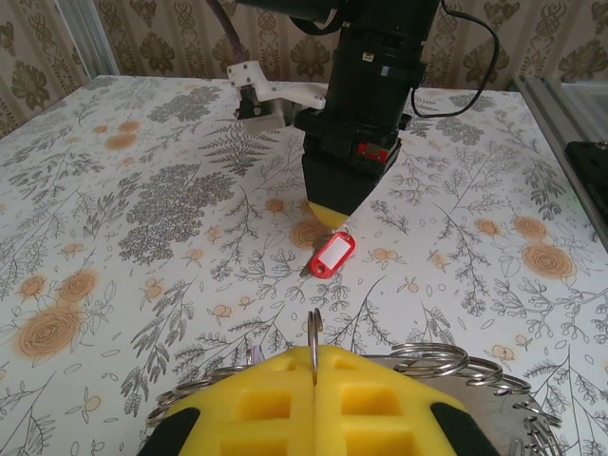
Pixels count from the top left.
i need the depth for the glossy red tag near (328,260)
30.3 cm

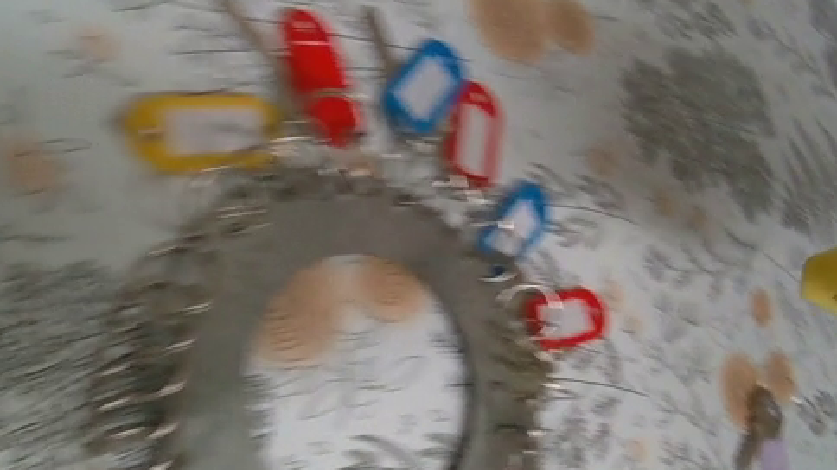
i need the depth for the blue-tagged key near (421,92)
25.3 cm

